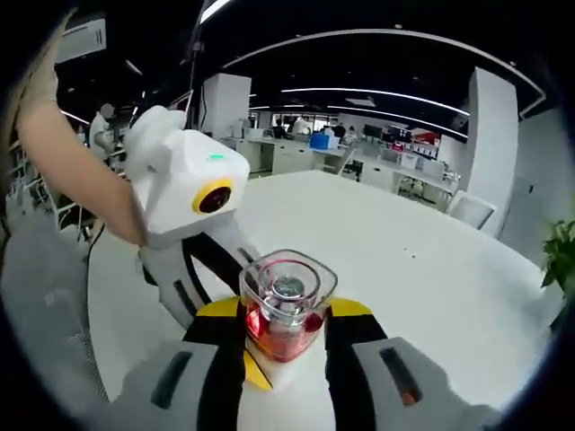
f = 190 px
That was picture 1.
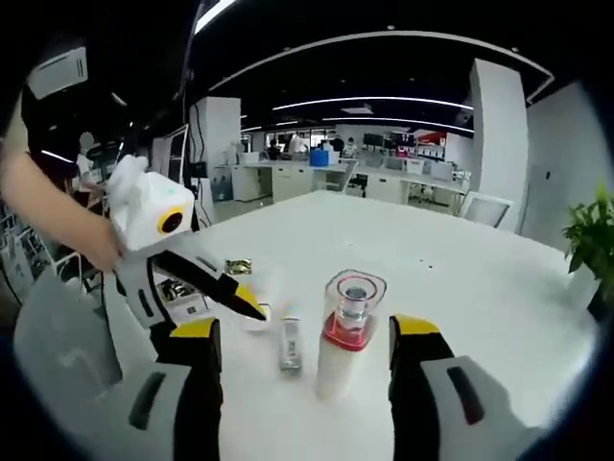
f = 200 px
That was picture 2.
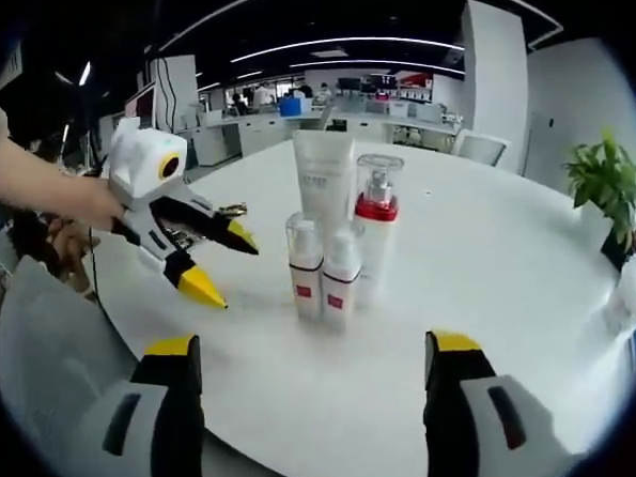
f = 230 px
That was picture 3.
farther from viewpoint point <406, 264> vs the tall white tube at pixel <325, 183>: Point <406, 264>
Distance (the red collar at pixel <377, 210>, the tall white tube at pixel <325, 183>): 54 mm
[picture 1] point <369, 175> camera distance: 2131 mm
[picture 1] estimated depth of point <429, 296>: 258 mm
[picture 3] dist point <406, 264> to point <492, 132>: 2626 mm
